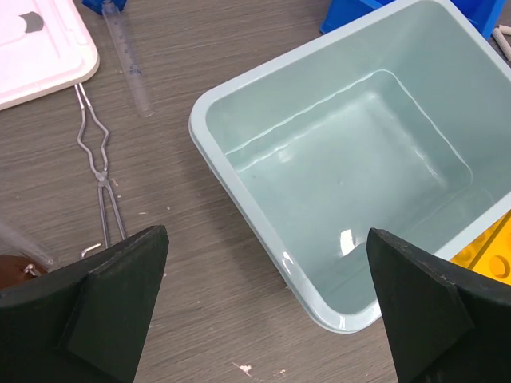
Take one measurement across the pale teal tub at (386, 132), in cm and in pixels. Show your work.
True size ~ 21.0 cm
Edges: (295, 49), (459, 250)
Size in pixels = sqrt((459 - 295)**2 + (250 - 49)**2) = 259 px
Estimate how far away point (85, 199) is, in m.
0.376
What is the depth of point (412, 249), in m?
0.113
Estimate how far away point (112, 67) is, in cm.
42.7
